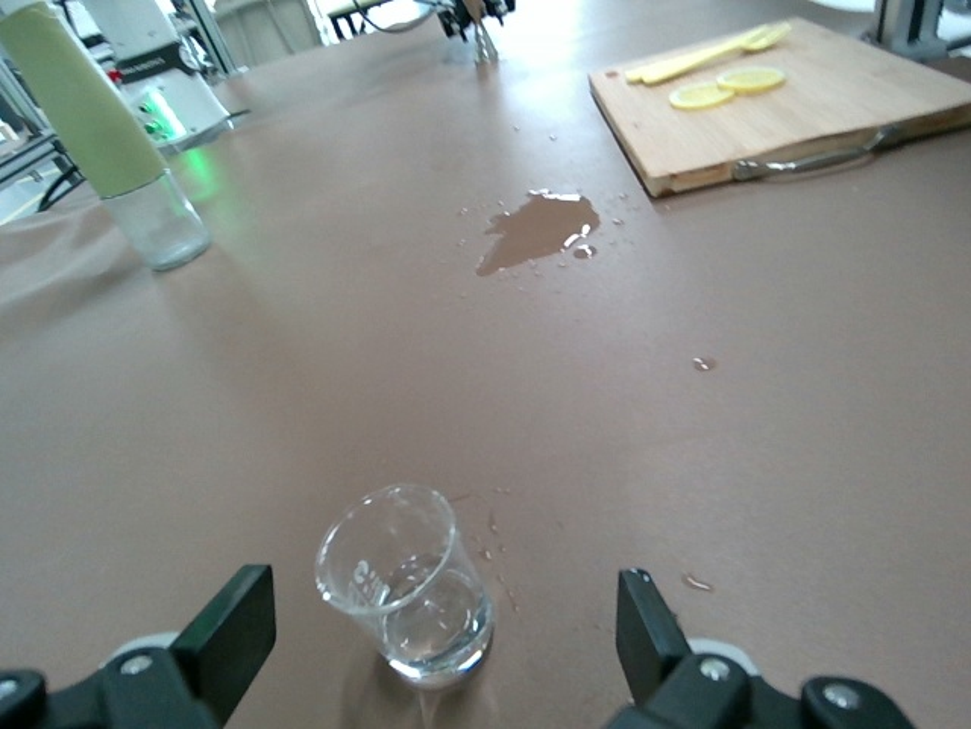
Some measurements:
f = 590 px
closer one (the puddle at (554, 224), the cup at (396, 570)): cup
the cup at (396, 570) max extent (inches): 2.8
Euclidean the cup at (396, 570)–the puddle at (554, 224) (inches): 12.3
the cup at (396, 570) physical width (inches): 1.6
